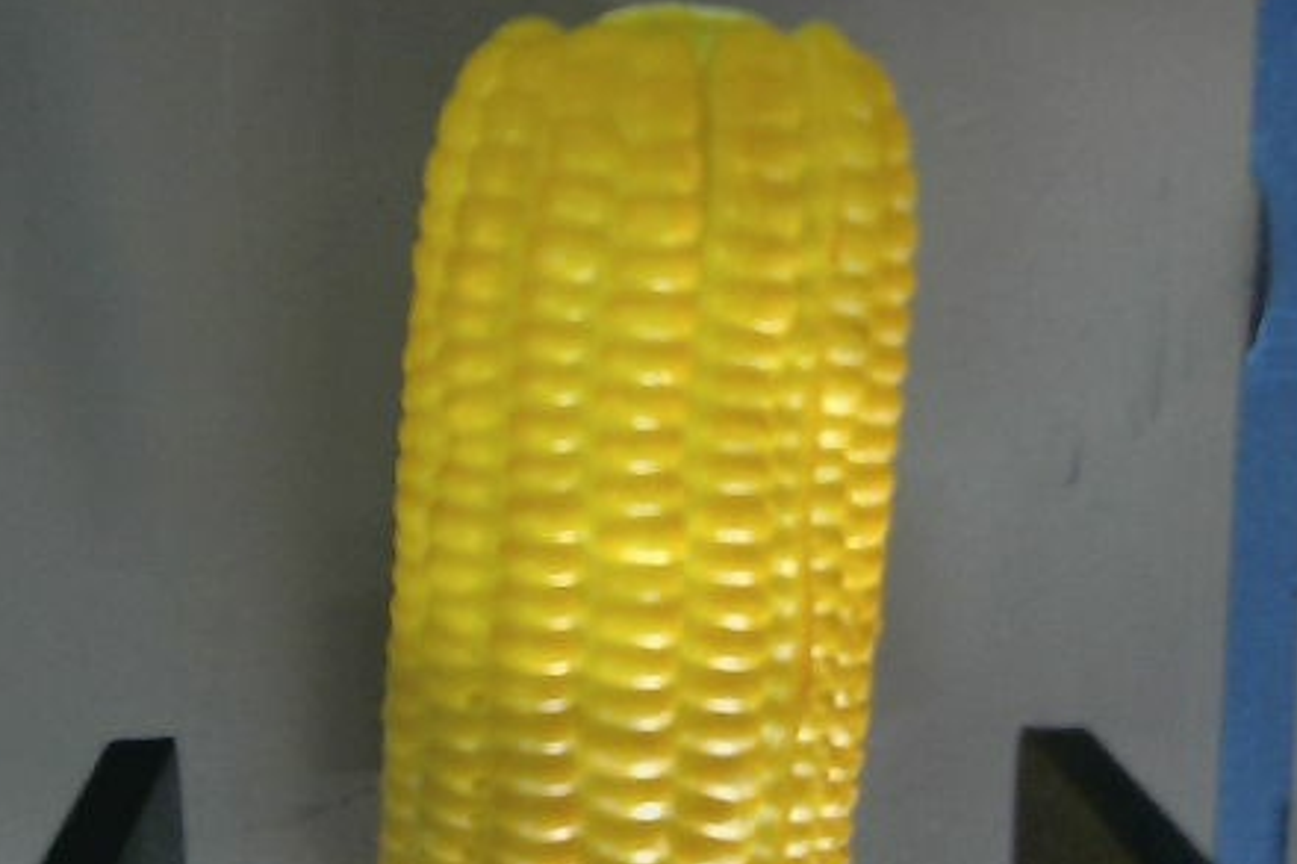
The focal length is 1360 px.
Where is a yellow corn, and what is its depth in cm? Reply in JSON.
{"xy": [670, 234], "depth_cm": 12.1}
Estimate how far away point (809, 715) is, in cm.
12.6
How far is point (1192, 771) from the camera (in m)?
0.173
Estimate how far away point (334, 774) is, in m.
0.165
